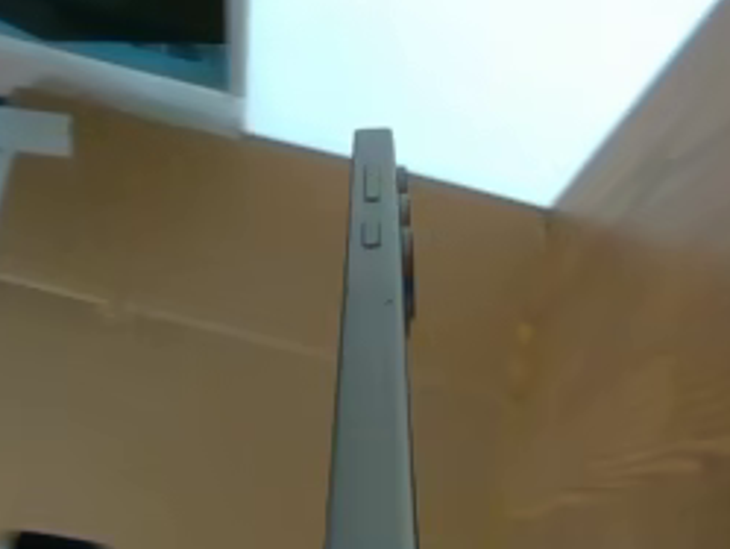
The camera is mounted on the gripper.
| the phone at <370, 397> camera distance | 0.11 metres |
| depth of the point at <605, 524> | 0.64 metres |
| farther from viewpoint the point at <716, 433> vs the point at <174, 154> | the point at <174, 154> |
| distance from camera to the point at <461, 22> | 0.78 metres |
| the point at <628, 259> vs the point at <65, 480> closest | the point at <628, 259> |
